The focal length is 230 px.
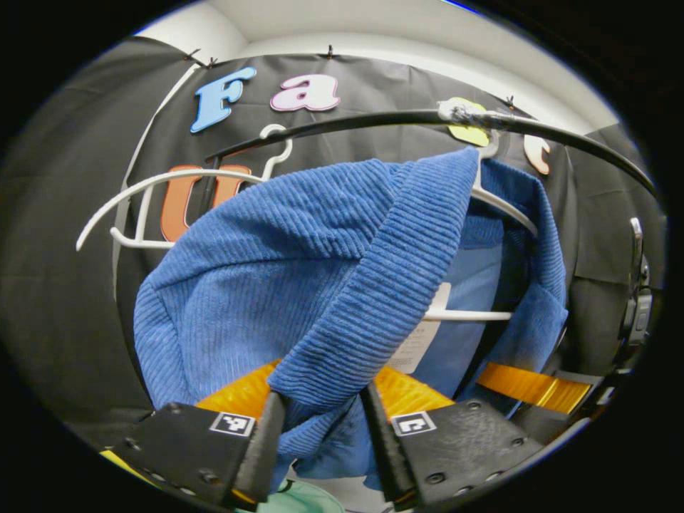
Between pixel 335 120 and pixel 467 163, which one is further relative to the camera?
pixel 335 120

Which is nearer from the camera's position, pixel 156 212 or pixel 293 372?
pixel 293 372

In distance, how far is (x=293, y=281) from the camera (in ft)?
0.350

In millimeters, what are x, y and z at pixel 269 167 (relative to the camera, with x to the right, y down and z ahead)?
(-86, -124, 246)

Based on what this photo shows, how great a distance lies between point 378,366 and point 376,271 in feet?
0.158

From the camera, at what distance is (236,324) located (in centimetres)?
10.6

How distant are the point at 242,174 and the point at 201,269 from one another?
0.506 ft

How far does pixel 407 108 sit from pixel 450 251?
0.677 m

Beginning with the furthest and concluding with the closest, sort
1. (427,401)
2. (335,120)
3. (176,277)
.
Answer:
(335,120), (176,277), (427,401)

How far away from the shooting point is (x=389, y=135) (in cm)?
52.8

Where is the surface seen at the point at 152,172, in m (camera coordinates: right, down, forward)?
(-0.589, -0.312, 0.483)

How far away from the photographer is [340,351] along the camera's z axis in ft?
0.279

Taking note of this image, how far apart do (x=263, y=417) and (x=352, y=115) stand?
246mm

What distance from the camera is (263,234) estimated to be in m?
0.102

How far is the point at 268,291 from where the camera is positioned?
0.106 m

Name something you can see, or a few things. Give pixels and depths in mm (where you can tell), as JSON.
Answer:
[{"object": "empty white hanger", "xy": [144, 212]}, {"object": "black rail", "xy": [370, 121], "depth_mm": 165}, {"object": "blue ribbed garment", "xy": [313, 263], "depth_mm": 106}]

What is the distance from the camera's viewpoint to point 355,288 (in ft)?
0.292

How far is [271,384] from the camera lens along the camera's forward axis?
8.9 centimetres
